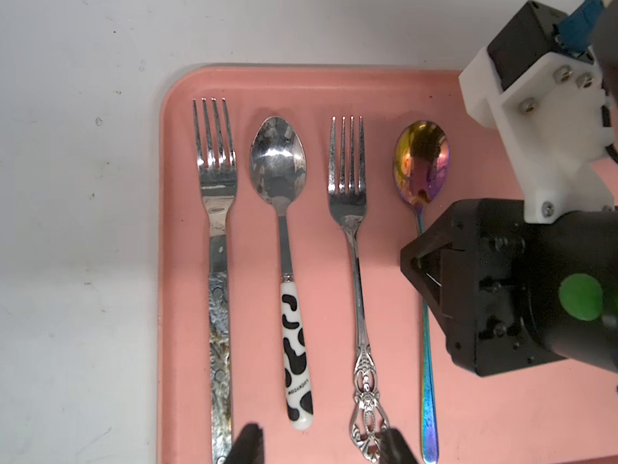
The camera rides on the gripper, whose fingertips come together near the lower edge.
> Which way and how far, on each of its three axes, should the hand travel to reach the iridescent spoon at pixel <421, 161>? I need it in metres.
right: 0.063 metres / up: 0.017 metres / forward: 0.174 metres
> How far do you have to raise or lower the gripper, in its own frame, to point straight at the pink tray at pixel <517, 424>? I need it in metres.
down: 0.134 metres
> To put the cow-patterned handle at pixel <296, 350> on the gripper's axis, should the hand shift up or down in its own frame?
down
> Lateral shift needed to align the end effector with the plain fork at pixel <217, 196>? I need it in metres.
left: 0.071 metres
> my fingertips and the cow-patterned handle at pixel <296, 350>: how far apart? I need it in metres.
approx. 0.132 metres
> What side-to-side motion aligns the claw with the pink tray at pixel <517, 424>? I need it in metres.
right: 0.130 metres
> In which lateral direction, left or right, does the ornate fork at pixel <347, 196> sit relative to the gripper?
right
